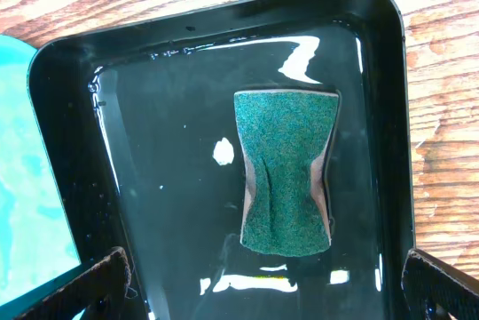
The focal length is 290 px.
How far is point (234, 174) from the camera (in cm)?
18.8
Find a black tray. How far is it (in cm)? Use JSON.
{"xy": [134, 84], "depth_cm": 18.2}
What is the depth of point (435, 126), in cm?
17.2
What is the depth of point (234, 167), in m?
0.19
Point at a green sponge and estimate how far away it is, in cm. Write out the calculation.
Location: (286, 118)
Opposite edges: (286, 90), (286, 255)
Span in the image = 255 − 90 = 165 px
Real span ≈ 9.3 cm
Depth = focal length × real span ÷ span in the image = 290 × 9.3 ÷ 165 = 16.3 cm
